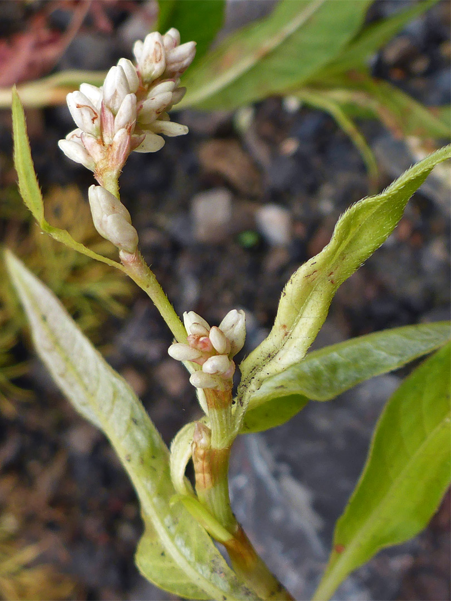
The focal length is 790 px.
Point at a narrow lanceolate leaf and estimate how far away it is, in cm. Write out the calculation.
Position in the image: (34, 190)
Endpoints: (13, 90), (121, 269)
Size in the image = √((121 − 13)² + (269 − 90)²) = 209 px
Real size ≈ 1.2 cm
Depth = focal length × real size ÷ size in the image = 790 × 1.2 ÷ 209 = 4.5 cm
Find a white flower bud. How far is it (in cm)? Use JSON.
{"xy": [112, 219], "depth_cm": 4.6}
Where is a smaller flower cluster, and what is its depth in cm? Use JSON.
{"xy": [211, 348], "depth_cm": 4.9}
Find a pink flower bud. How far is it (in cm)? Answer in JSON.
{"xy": [83, 112], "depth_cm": 4.9}
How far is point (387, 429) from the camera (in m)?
0.07
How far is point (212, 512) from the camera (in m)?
0.05
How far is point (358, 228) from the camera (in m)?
0.05
